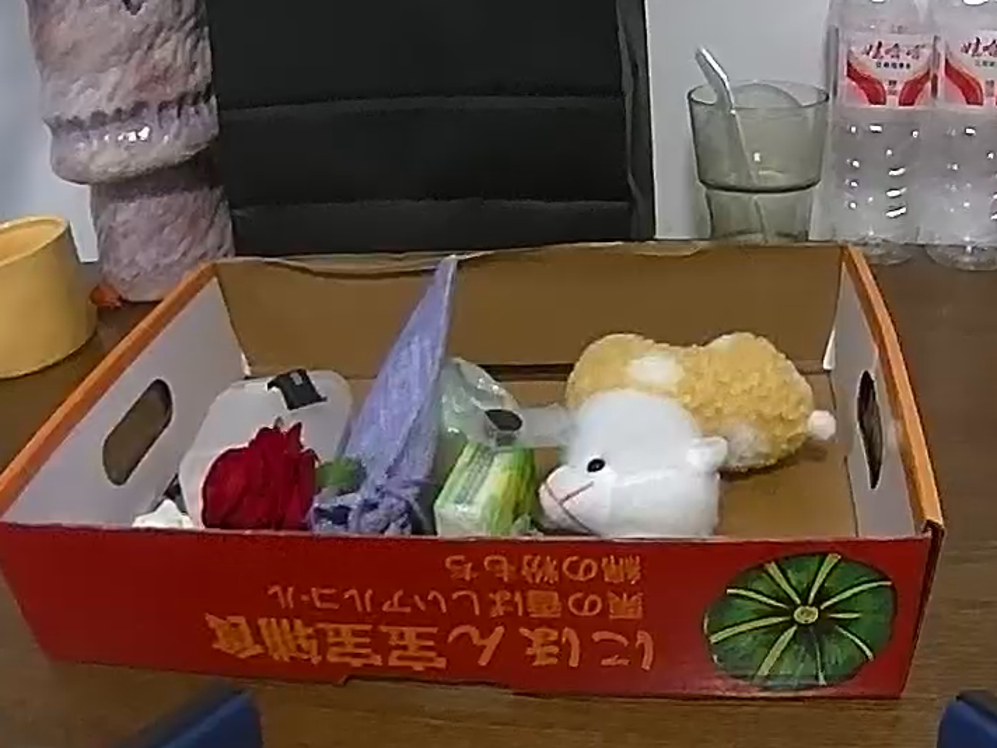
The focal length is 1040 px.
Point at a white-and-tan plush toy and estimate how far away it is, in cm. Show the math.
Pixel: (737, 385)
Opposite edges: (591, 344), (831, 437)
Size in the image = sqrt((831 - 591)^2 + (437 - 344)^2) = 257 px
Actual size: about 10.7 cm
Depth = focal length * actual size / size in the image = 1040 * 10.7 / 257 = 43.3 cm
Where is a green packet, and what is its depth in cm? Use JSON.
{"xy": [487, 493], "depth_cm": 36.0}
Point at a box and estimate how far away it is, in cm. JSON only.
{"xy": [822, 544], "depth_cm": 29.6}
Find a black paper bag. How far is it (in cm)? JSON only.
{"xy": [426, 6], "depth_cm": 53.5}
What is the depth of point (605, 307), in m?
0.509
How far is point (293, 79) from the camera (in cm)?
56.9
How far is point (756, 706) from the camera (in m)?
0.337
